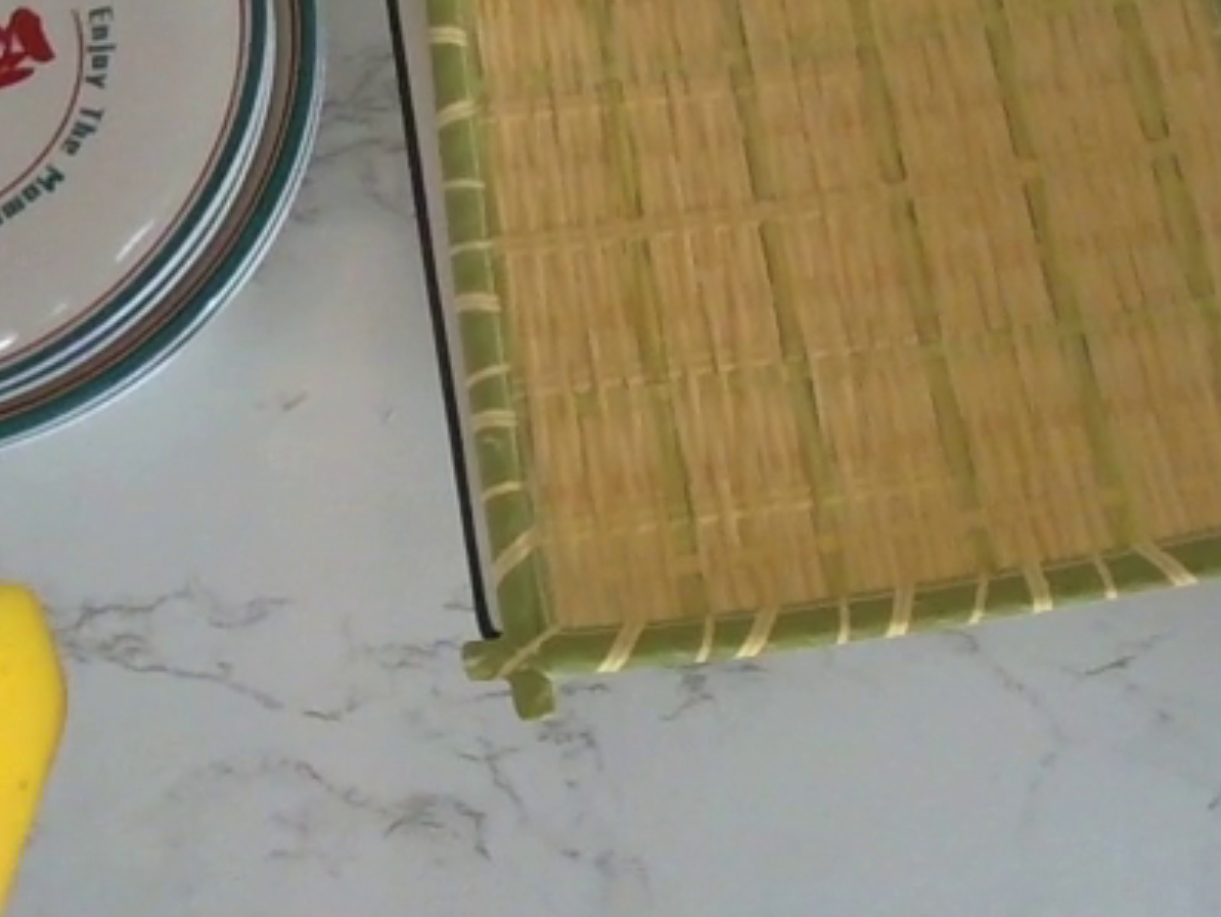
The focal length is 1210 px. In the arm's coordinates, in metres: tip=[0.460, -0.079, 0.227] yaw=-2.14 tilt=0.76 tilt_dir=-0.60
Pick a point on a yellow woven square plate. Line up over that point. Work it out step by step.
Yellow woven square plate: pixel (903, 200)
Where the gripper would land: (644, 607)
Error right in the picture ≈ 0.065 m
Error up in the picture ≈ 0.101 m
Picture right, in the arm's axes = (cos(yaw), sin(yaw)) = (cos(-2.14), sin(-2.14)) = (-0.539, -0.842)
Picture up, in the arm's axes = (-sin(yaw), cos(yaw)) = (0.842, -0.539)
Move = error right × picture right + error up × picture up = 0.065 × (-0.539, -0.842) + 0.101 × (0.842, -0.539) = (0.050, -0.109) m
Target = tip + move = (0.460, -0.079) + (0.050, -0.109) = (0.510, -0.188) m
Length of the move = √(0.050² + (-0.109)²) = 0.120 m
Lined up to begin with (within 0.02 m)? 0.120 ≥ 0.02, so no
